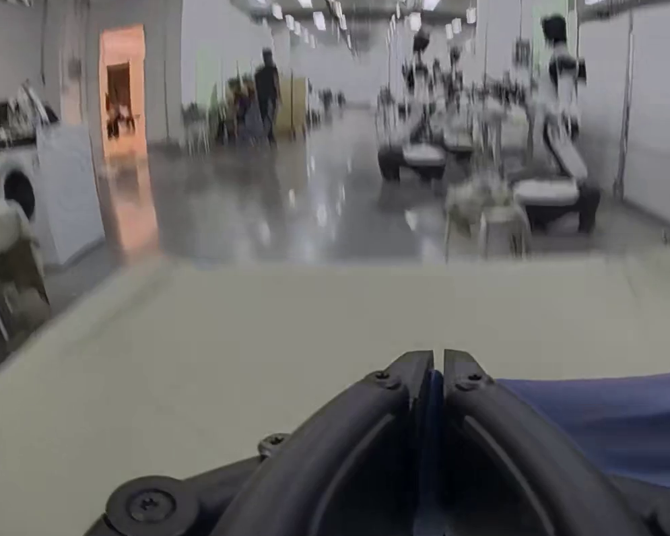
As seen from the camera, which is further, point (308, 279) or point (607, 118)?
point (607, 118)

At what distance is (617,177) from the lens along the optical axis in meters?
2.862

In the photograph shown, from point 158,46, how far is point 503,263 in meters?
7.393

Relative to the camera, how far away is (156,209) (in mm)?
3442

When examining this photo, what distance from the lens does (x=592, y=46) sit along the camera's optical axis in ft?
9.321

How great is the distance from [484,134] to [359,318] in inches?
162.89

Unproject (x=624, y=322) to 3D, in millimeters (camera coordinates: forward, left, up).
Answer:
(681, -624, -152)

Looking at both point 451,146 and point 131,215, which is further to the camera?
point 451,146

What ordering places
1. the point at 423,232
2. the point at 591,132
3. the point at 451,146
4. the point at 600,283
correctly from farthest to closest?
the point at 451,146
the point at 591,132
the point at 423,232
the point at 600,283

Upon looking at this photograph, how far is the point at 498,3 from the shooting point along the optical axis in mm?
4562

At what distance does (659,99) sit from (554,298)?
107.80 inches

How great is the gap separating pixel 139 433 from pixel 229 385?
0.185m

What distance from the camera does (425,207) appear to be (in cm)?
313.7

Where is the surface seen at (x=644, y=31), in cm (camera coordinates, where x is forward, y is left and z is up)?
(200.6, -253.6, 193.4)

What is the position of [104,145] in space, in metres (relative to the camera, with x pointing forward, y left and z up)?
(6.768, 4.826, 2.150)

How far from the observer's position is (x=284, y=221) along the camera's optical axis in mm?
3015

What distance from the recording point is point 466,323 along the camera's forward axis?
78.2cm

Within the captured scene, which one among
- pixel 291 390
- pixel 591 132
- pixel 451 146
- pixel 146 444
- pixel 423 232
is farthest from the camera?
pixel 451 146

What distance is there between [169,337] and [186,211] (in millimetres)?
2858

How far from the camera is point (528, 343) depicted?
2.267 ft

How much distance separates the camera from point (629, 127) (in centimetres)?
253.7

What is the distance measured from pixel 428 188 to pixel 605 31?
249.8cm
